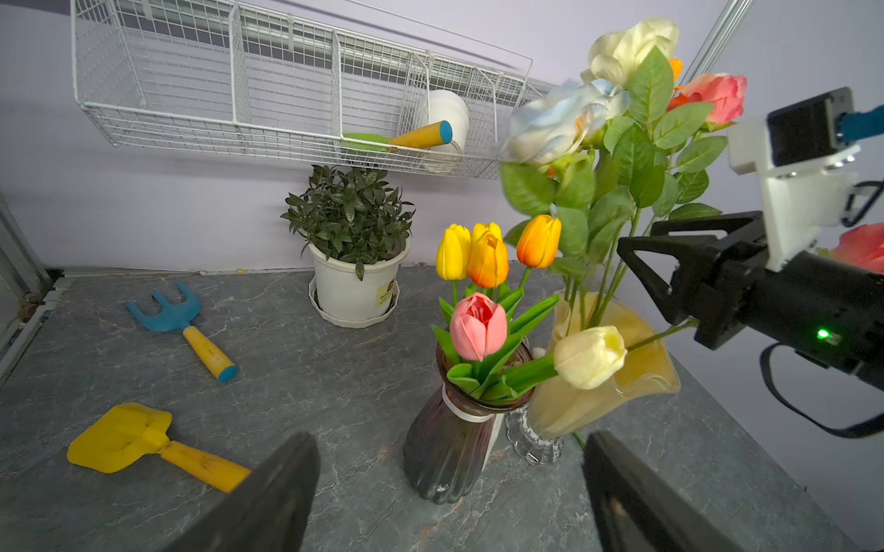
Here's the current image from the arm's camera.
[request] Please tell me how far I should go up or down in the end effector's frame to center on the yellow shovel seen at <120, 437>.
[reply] 8.5 inches down
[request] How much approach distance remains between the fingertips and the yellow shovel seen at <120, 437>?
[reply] 6.4 inches
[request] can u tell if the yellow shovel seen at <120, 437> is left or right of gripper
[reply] left
